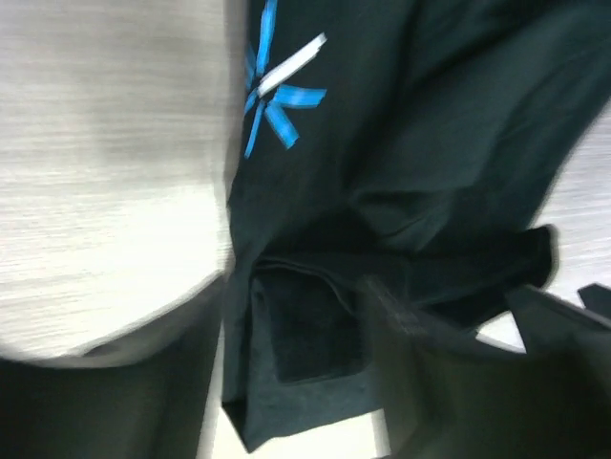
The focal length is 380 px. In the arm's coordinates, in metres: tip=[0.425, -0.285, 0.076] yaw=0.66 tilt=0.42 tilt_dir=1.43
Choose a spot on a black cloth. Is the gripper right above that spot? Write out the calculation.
Black cloth: pixel (435, 131)
Going straight down, the gripper lands at: (271, 219)
Offset right in the image: about 0.071 m
Offset up in the image: about 0.044 m
Image right, in the arm's axes = (cos(yaw), sin(yaw)) = (cos(0.66), sin(0.66)) = (0.790, 0.613)
Image up, in the arm's axes = (-sin(yaw), cos(yaw)) = (-0.613, 0.790)
Move = offset right * image right + offset up * image up = 0.071 * (0.790, 0.613) + 0.044 * (-0.613, 0.790) = (0.029, 0.078) m
Target = tip + move = (0.425, -0.285) + (0.029, 0.078) = (0.454, -0.207) m
Length of the move = sqrt(0.029^2 + 0.078^2) = 0.083 m
Lined up (within 0.02 m)? 0.083 >= 0.02, so no
